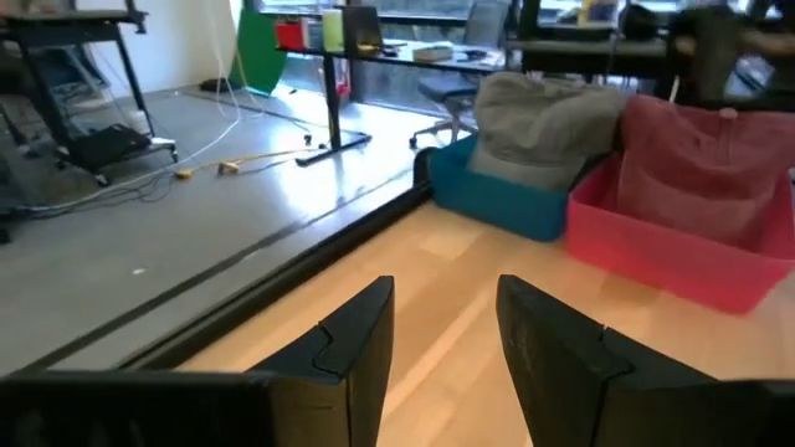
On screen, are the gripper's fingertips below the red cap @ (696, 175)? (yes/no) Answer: yes
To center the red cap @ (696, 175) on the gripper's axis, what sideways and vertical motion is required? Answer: right 11.7 in, down 1.4 in
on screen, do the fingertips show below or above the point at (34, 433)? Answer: above
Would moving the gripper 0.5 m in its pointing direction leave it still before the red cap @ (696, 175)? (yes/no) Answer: no
